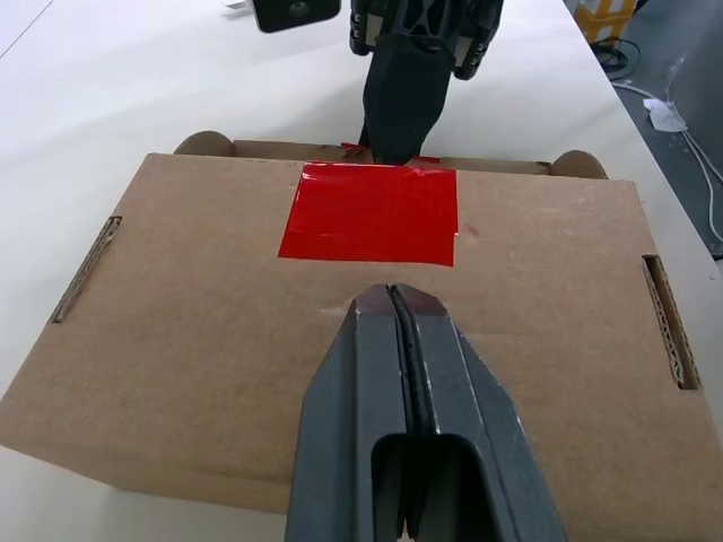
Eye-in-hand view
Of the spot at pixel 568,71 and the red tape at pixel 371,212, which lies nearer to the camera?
The red tape at pixel 371,212.
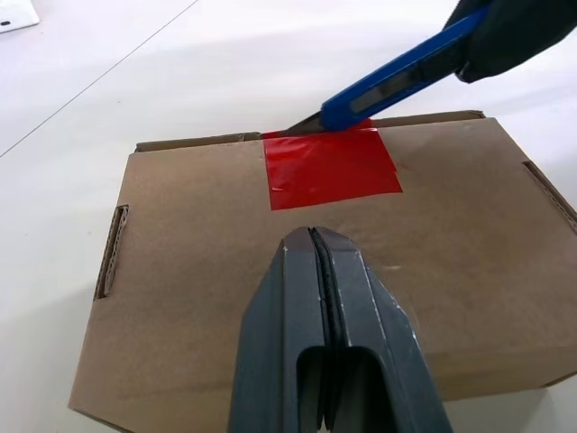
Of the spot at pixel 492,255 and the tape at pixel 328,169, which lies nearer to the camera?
The spot at pixel 492,255.
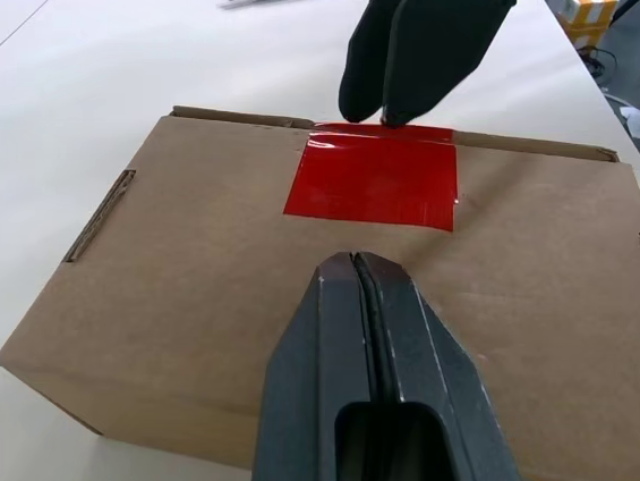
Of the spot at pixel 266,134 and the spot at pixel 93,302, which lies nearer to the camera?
The spot at pixel 93,302.
